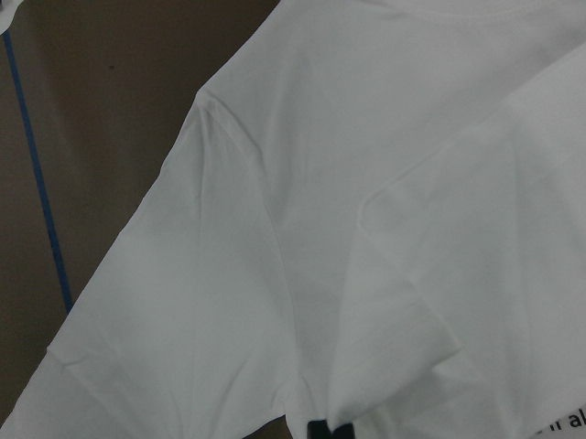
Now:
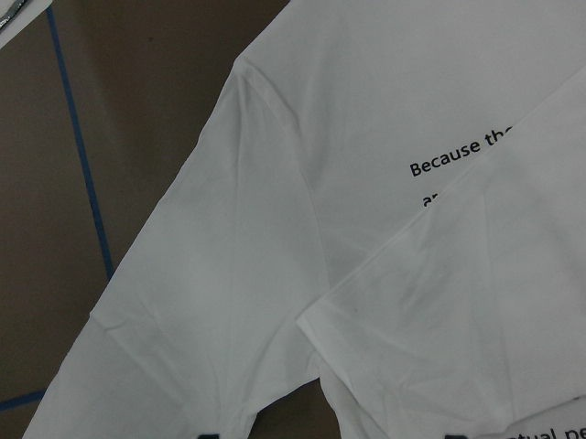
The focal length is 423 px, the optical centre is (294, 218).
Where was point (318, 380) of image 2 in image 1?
[284, 416]
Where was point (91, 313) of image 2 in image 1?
[48, 348]
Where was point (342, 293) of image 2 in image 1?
[307, 328]
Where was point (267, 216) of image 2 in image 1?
[231, 249]
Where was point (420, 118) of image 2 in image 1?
[381, 155]
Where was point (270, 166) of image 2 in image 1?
[234, 199]
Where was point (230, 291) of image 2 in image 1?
[193, 325]
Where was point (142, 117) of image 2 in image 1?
[102, 145]
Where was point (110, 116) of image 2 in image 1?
[69, 143]
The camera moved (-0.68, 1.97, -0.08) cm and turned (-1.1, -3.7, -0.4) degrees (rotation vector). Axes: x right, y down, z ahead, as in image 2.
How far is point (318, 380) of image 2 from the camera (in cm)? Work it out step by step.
Same point in image 1: (284, 416)
Lens distortion: small
With the camera's turn undone = (284, 416) rotated by (1.1, 3.7, 0.4) degrees = (310, 406)
Parallax in y = 406 - 380 = 26 px
Pixels from centre = 406 - 218 = 188 px
Depth = (focal length * move down - pixels from centre * move ahead) / parallax = (423 * 1.97 - 188 * (-0.08)) / 26 = (833.31 - (-15.04)) / 26 = 848.35 / 26 = 32.6 cm
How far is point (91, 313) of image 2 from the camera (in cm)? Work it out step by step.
Same point in image 1: (48, 348)
Lens distortion: small
With the camera's turn undone = (48, 348) rotated by (1.1, 3.7, 0.4) degrees = (84, 333)
Parallax in y = 333 - 313 = 20 px
Pixels from centre = 333 - 218 = 115 px
Depth = (focal length * move down - pixels from centre * move ahead) / parallax = (423 * 1.97 - 115 * (-0.08)) / 20 = (833.31 - (-9.2)) / 20 = 842.51 / 20 = 42.1 cm
